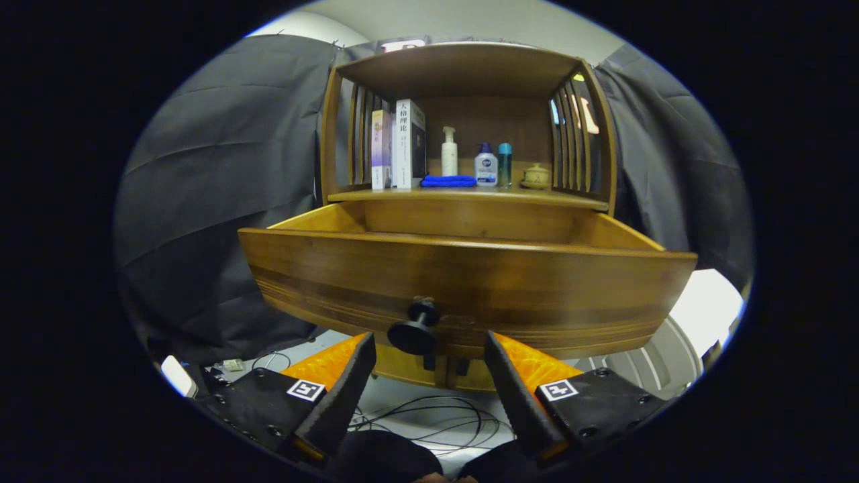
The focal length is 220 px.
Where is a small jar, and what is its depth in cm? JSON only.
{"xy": [535, 176], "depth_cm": 52.9}
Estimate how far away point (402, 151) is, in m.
0.478
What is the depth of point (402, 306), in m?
0.192
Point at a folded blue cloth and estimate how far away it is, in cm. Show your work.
Pixel: (448, 180)
Opposite edges: (421, 181), (476, 181)
Apparent size = 476 - 421 = 55 px
Real size ~ 13.8 cm
Depth = focal length * real size / apparent size = 220 * 13.8 / 55 = 55.2 cm
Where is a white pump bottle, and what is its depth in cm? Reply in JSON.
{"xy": [449, 153], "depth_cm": 55.2}
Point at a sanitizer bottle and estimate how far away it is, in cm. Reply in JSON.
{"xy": [486, 166], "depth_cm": 53.6}
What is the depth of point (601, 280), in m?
0.140
